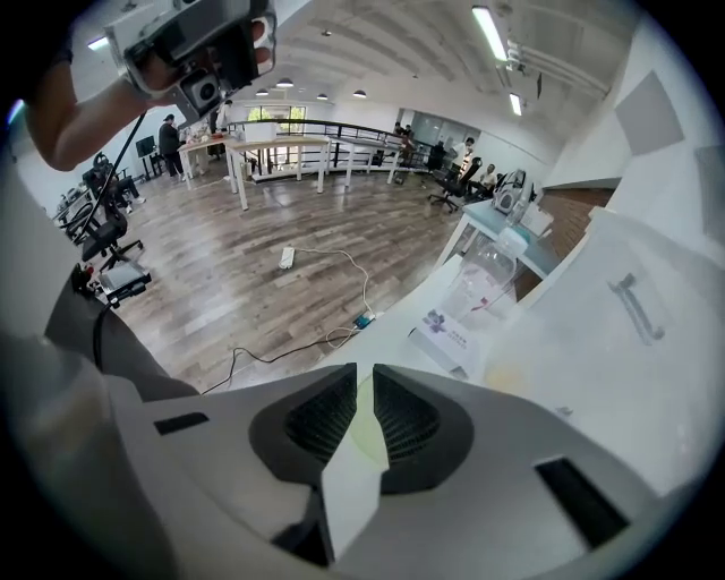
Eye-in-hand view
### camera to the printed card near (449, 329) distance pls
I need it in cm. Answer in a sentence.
From where the picture was taken, the printed card near (449, 329) is about 25.6 cm away.

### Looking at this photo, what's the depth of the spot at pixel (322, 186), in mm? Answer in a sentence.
From the viewpoint of this photo, the spot at pixel (322, 186) is 2232 mm away.

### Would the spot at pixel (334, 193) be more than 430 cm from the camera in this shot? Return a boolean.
False

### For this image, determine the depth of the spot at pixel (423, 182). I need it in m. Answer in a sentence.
In this image, the depth of the spot at pixel (423, 182) is roughly 3.932 m.

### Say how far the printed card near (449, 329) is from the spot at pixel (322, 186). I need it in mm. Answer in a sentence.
From the printed card near (449, 329) to the spot at pixel (322, 186) it is 2583 mm.

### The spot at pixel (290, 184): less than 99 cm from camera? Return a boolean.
False

